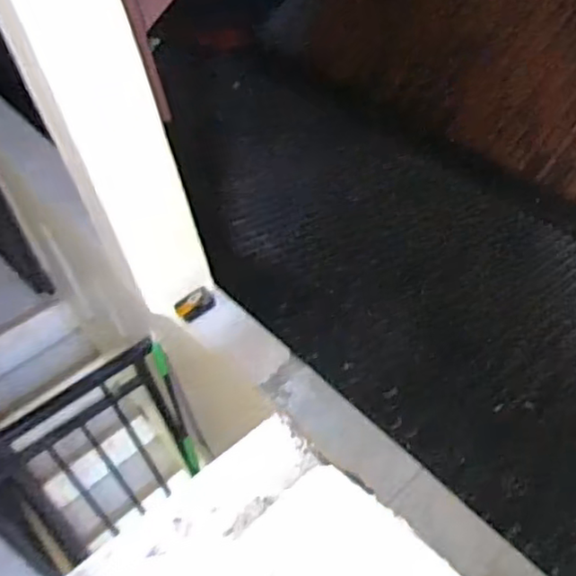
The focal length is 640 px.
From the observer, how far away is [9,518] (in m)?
2.583

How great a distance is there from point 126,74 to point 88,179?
276mm

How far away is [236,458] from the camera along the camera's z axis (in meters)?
0.627

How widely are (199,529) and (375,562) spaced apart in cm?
15.9

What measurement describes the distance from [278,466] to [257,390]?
3.730 ft

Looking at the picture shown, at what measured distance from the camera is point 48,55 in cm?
134.5

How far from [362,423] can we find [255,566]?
1004mm

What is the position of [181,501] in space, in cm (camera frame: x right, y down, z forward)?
(-8.5, 18.3, 60.8)

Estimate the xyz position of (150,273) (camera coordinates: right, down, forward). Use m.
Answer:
(-0.345, -0.049, 1.815)

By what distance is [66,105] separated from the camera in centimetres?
142.2

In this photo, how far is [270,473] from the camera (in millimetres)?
603

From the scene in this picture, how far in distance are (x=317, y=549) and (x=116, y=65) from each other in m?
1.187

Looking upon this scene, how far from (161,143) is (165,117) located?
64 mm

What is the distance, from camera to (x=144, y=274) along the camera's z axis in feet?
5.957

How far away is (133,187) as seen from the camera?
65.31 inches

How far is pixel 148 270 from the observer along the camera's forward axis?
5.943 feet

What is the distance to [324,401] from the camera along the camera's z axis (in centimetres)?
158.5

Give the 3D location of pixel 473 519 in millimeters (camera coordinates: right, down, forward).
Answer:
(395, 481, 1335)
